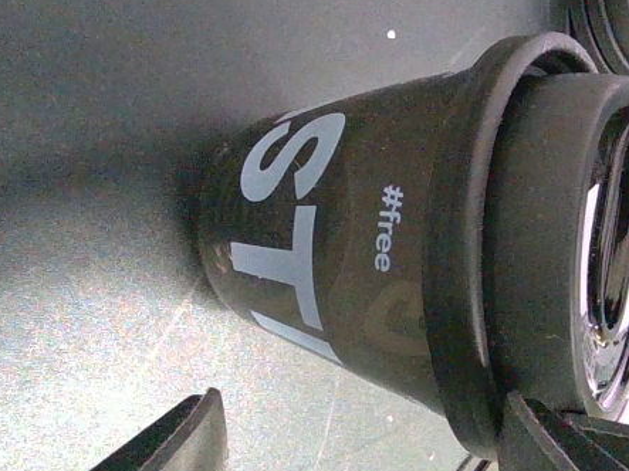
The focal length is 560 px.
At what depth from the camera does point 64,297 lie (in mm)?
136

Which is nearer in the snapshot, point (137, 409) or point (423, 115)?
point (423, 115)

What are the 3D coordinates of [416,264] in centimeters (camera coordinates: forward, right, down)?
(9.4, 1.7, 0.5)

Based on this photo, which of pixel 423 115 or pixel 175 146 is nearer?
pixel 423 115

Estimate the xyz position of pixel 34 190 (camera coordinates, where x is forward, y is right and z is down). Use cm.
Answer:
(13.0, -6.2, -1.0)

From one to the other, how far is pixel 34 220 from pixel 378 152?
0.262 ft

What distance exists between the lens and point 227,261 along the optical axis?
5.67 inches

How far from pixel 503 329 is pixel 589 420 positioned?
0.074 feet

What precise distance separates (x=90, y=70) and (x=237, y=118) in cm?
4.5

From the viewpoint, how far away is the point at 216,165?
16.0 centimetres

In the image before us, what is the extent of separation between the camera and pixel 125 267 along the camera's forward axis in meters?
0.147

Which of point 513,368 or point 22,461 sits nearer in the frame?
point 513,368

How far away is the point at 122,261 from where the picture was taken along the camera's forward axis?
0.146 metres

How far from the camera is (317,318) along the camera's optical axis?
0.385 ft

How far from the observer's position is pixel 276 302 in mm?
130

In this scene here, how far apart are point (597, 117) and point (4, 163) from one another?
4.67 inches

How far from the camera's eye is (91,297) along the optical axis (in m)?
0.141
